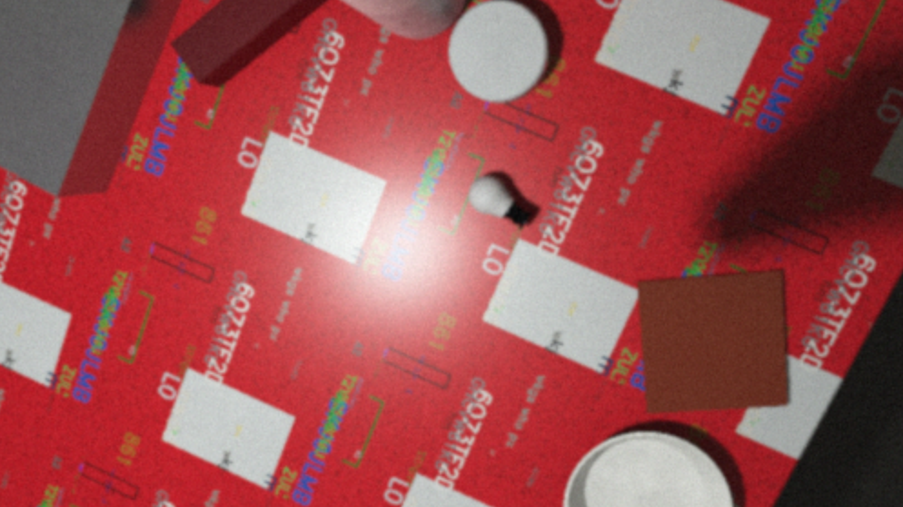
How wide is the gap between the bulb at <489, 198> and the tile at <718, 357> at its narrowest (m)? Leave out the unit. 0.07
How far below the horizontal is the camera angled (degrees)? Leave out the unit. 78
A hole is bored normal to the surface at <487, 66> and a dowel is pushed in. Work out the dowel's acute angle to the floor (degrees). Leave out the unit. 90
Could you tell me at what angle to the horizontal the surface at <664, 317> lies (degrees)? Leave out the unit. 0
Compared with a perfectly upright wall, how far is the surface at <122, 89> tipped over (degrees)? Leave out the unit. 0
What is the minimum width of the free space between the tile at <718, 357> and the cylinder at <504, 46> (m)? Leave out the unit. 0.11
